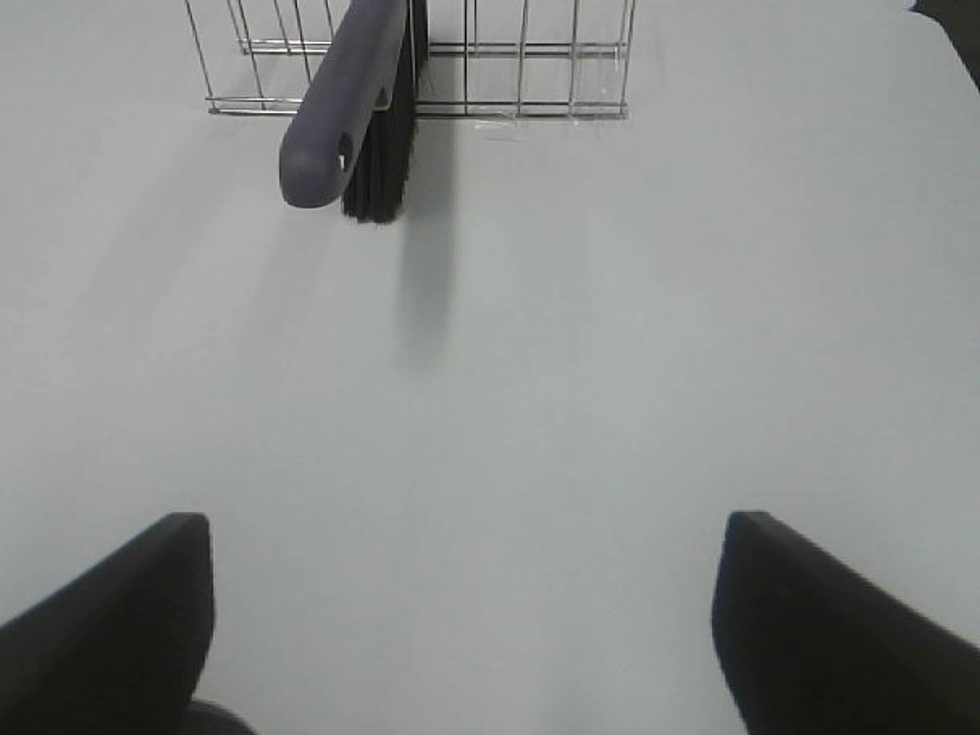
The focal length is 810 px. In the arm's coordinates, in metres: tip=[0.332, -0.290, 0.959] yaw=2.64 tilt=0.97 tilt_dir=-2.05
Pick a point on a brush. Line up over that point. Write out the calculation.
Brush: at (351, 99)
Spot straight below the gripper: below the picture
Error right in the picture ≈ -0.050 m
Error up in the picture ≈ 0.266 m
Picture right, in the arm's axes = (cos(yaw), sin(yaw)) = (cos(2.64), sin(2.64)) = (-0.877, 0.481)
Picture up, in the arm's axes = (-sin(yaw), cos(yaw)) = (-0.481, -0.877)
Move = error right · picture right + error up · picture up = -0.050 · (-0.877, 0.481) + 0.266 · (-0.481, -0.877) = (-0.084, -0.257) m
Goal = tip + move = (0.332, -0.290) + (-0.084, -0.257) = (0.248, -0.547) m
Length of the move = √((-0.084)² + (-0.257)²) = 0.270 m
Lined up already (within 0.02 m)? 0.270 ≥ 0.02, so no
